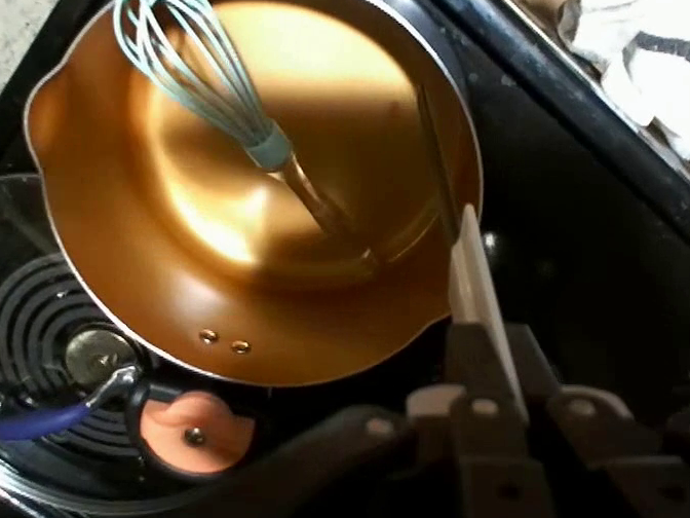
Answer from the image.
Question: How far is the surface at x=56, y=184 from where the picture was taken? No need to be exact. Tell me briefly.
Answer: 40 cm.

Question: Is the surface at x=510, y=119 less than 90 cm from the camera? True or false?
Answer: True

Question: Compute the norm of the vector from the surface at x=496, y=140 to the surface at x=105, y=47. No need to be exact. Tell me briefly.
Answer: It comes to 24 cm.

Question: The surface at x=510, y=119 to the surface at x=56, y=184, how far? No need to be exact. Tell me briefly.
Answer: roughly 27 cm

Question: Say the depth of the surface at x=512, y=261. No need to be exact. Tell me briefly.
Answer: The camera is 52 cm from the surface at x=512, y=261.

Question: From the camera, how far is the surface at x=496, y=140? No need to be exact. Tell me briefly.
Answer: 49 cm.

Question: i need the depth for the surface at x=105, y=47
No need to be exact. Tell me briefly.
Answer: I'd estimate 39 cm.

